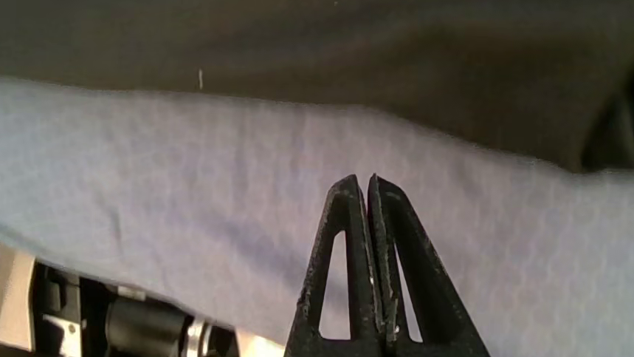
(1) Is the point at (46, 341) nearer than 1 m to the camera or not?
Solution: yep
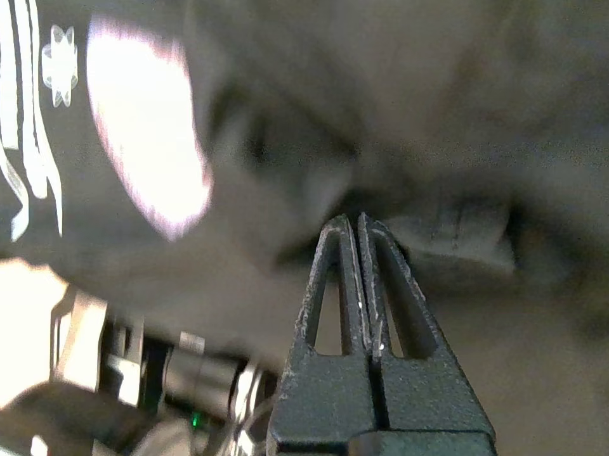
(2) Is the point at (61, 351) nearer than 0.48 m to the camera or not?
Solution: nope
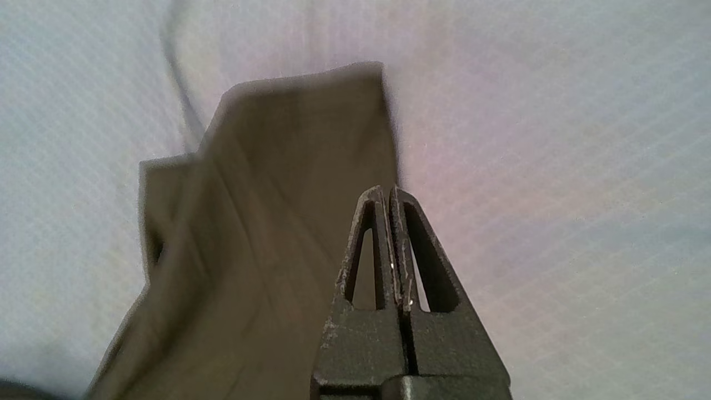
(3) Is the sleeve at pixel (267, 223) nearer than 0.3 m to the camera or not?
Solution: yep
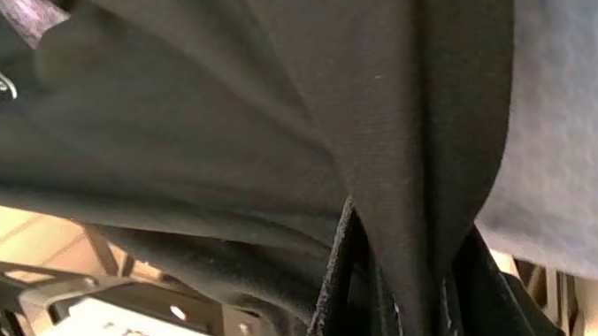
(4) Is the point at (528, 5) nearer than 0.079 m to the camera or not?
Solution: nope
